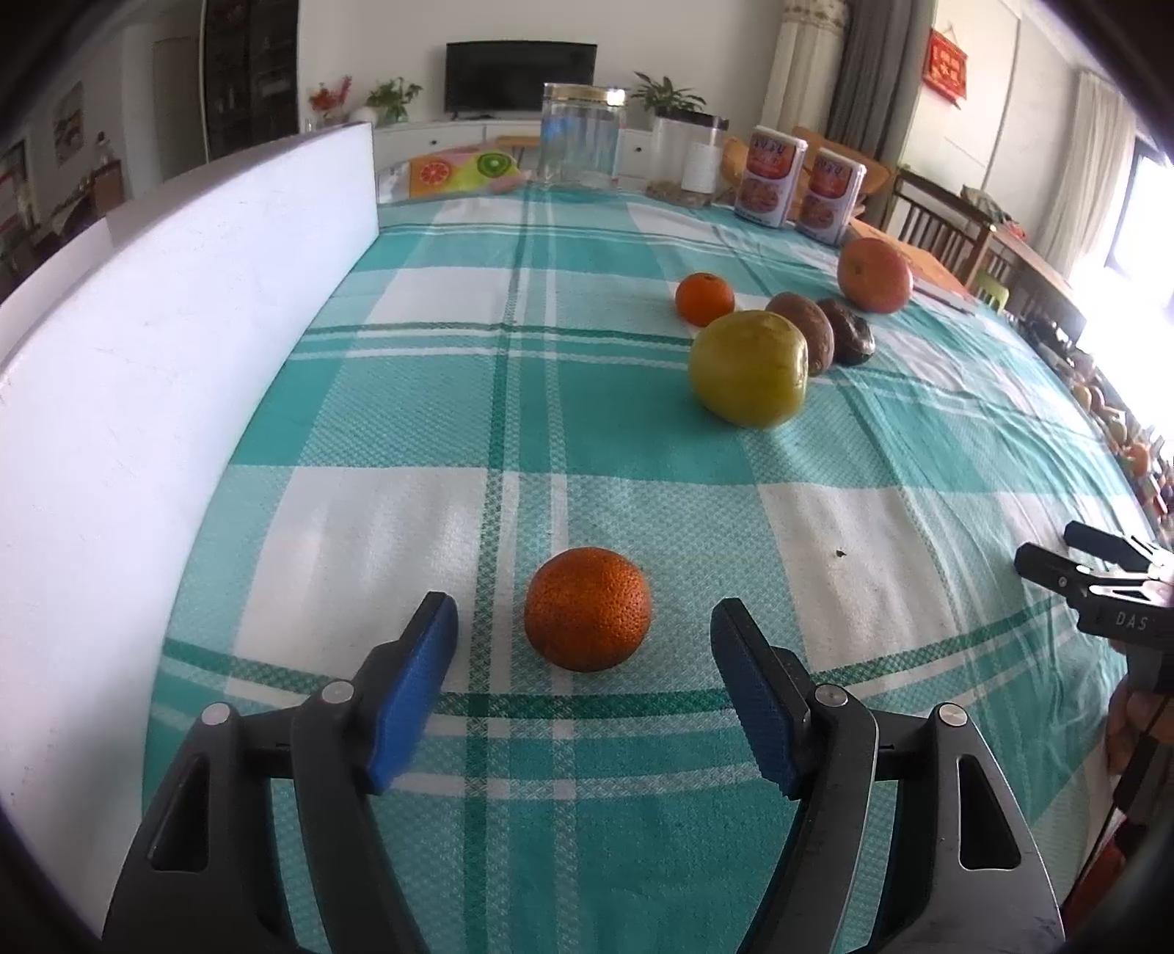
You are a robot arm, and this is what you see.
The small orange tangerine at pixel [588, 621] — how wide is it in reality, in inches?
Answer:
1.2 in.
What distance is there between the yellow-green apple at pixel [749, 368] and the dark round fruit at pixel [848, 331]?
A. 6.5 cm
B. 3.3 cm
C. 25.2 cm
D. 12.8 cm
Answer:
D. 12.8 cm
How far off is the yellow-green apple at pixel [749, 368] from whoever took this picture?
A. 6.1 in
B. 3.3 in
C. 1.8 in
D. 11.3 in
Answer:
A. 6.1 in
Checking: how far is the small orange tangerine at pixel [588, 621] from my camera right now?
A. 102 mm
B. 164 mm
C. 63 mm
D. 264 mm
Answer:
A. 102 mm
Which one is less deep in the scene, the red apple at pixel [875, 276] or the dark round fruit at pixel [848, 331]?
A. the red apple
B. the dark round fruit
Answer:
B. the dark round fruit
